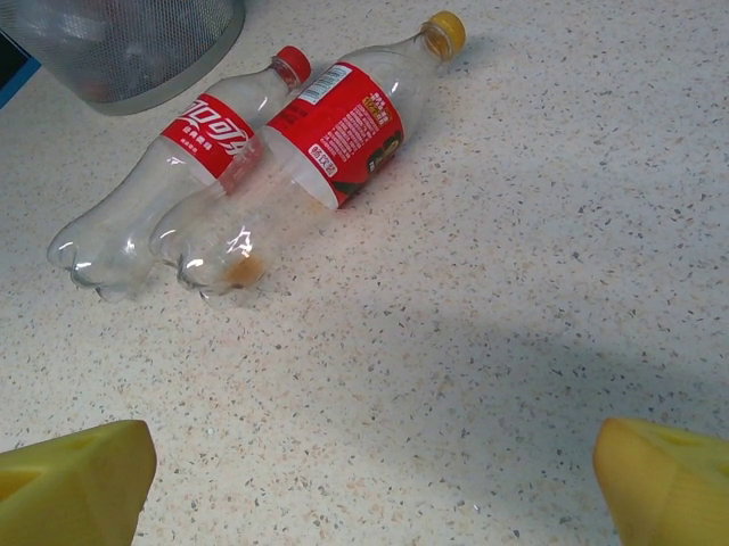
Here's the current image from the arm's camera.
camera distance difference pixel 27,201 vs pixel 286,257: 13.9 cm
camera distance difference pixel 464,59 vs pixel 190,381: 7.1 cm
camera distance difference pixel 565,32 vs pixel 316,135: 7.1 cm
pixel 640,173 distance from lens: 25.8 cm
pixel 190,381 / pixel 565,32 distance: 36.7 cm
